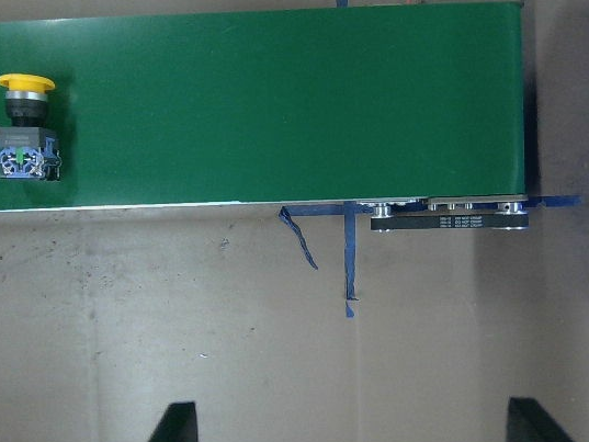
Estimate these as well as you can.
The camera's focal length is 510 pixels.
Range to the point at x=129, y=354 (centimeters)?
49.1 cm from the camera.
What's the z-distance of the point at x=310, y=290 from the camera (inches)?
About 19.0 in.
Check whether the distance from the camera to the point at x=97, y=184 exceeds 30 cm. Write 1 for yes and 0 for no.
1
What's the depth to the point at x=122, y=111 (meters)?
About 0.416 m from the camera.
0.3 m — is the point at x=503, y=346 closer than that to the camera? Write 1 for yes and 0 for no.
0
